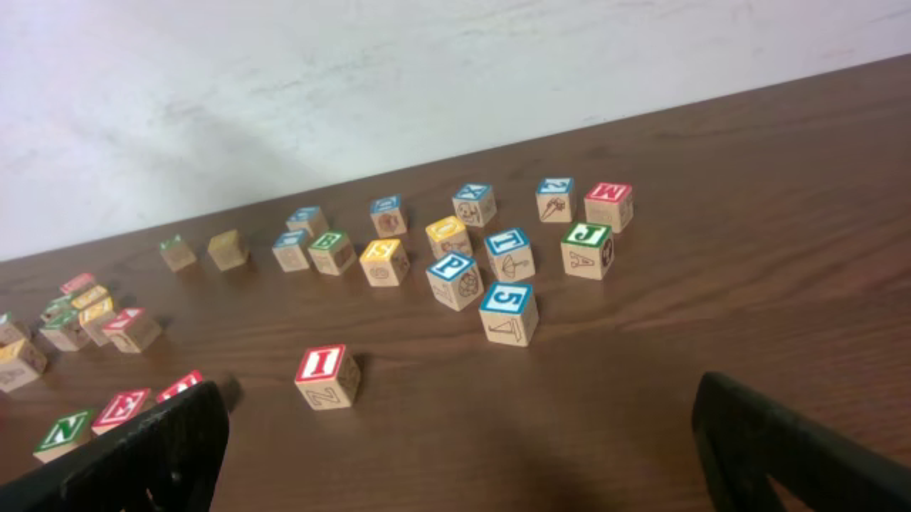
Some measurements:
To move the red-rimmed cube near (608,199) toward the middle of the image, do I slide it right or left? left
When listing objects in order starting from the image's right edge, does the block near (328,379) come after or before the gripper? after
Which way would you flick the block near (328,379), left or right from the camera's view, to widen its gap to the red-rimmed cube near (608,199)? left
